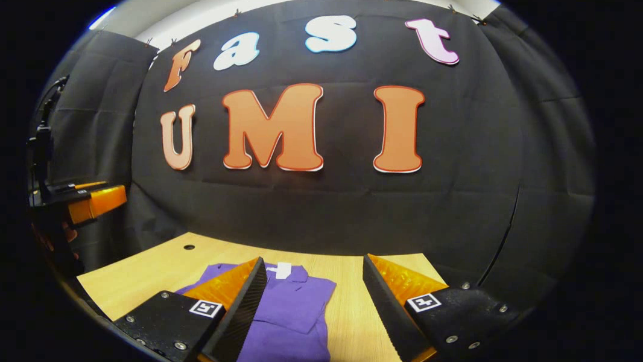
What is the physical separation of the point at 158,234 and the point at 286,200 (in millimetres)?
844

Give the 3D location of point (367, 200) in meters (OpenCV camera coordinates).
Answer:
(0.153, 0.074, 0.626)

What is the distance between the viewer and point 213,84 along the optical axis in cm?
59.2

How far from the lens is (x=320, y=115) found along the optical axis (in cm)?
56.0

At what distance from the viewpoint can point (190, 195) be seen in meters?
0.730

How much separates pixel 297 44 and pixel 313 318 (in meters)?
0.912

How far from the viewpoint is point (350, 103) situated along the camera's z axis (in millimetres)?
539

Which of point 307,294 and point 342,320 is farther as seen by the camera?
point 307,294

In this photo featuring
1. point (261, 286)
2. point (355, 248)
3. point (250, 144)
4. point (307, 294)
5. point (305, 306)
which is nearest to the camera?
point (261, 286)

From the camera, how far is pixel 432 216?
61.1cm

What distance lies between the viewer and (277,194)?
664 mm

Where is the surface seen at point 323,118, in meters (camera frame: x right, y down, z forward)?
(0.007, -0.215, 0.562)

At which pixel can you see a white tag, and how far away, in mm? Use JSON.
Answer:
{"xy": [282, 270], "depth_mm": 571}

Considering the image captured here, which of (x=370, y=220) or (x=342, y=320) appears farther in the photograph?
(x=370, y=220)

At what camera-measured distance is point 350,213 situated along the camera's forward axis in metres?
0.650

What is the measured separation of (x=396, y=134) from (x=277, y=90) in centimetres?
41.0

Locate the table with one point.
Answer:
[155,270]

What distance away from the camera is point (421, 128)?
0.534 meters

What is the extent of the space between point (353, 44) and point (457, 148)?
51.9cm
